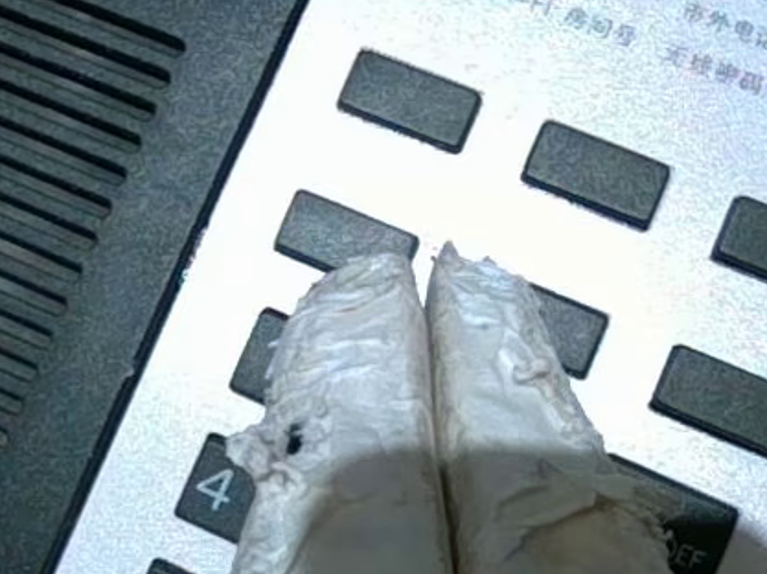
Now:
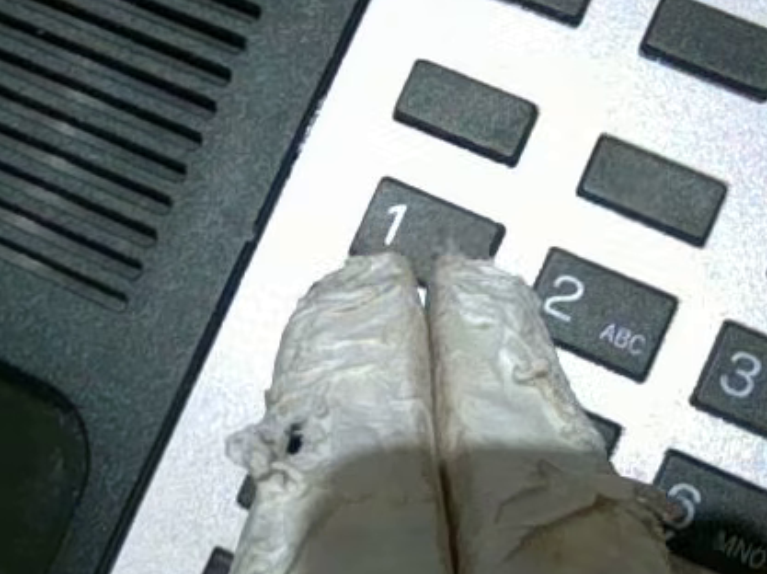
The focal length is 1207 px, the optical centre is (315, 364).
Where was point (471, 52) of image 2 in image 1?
[352, 182]
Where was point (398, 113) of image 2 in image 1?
[279, 244]
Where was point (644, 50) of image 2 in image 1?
[525, 179]
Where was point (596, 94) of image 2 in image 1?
[477, 225]
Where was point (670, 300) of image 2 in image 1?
hidden
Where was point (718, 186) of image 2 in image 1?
[598, 317]
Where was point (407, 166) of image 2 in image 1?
[288, 297]
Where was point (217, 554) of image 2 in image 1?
out of view
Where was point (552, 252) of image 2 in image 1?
hidden
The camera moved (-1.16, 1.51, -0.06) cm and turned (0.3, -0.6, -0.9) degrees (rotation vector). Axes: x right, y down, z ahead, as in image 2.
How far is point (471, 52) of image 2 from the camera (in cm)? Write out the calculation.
In image 1: (352, 182)
Lens distortion: small
With the camera's turn undone = (352, 182) rotated by (-0.3, 0.6, 0.9) degrees = (367, 189)
Shift in y = 189 - 52 = 137 px
Pixels from centre = 189 - 364 = -175 px
Depth = (focal length · move down - pixels from centre · move ahead) / shift = (1207 · 1.51 - (-175) · (-0.06)) / 137 = (1822.57 - 10.5) / 137 = 1812.07 / 137 = 13.2 cm
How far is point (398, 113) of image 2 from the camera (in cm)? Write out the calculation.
In image 1: (279, 244)
Lens distortion: small
With the camera's turn undone = (279, 244) rotated by (-0.3, 0.6, 0.9) degrees = (294, 250)
Shift in y = 250 - 113 = 137 px
Pixels from centre = 250 - 364 = -114 px
Depth = (focal length · move down - pixels from centre · move ahead) / shift = (1207 · 1.51 - (-114) · (-0.06)) / 137 = (1822.57 - 6.84) / 137 = 1815.73 / 137 = 13.3 cm
